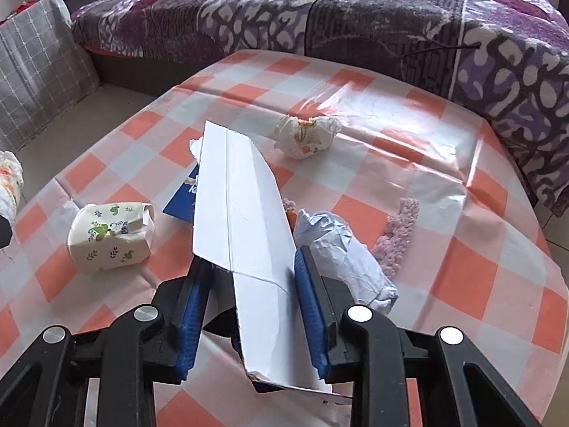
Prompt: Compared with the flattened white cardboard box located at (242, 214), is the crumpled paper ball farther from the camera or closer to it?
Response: farther

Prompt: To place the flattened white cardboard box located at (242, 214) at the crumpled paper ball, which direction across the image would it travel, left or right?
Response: right

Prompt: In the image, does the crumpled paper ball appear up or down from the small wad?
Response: down

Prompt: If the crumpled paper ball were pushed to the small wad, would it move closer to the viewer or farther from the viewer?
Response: farther

